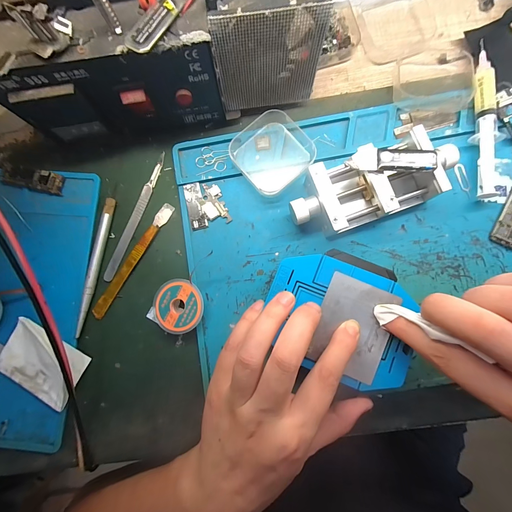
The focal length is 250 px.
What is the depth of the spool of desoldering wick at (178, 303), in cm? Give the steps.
Edge pixels: (178, 278), (178, 334)
Real size across the view ≈ 4.9 cm
Size in the image = 334 − 278 = 56 px
Depth = focal length × real size ÷ size in the image = 250 × 4.9 ÷ 56 = 21.9 cm
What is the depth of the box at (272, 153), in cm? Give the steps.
Edge pixels: (244, 176), (299, 127)
Real size across the view ≈ 6.6 cm
Size in the image = √((299 − 244)² + (176 − 127)²) = 74 px
Depth = focal length × real size ÷ size in the image = 250 × 6.6 ÷ 74 = 22.3 cm
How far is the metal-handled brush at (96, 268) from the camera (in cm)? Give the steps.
Edge pixels: (111, 198), (77, 338)
Real size across the view ≈ 13.2 cm
Size in the image = √((111 − 77)² + (338 − 198)²) = 144 px
Depth = focal length × real size ÷ size in the image = 250 × 13.2 ÷ 144 = 22.9 cm
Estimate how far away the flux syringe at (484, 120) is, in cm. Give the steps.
Edge pixels: (482, 40), (477, 197)
Real size across the view ≈ 13.6 cm
Size in the image = √((482 − 477)² + (197 − 40)²) = 157 px
Depth = focal length × real size ÷ size in the image = 250 × 13.6 ÷ 157 = 21.7 cm
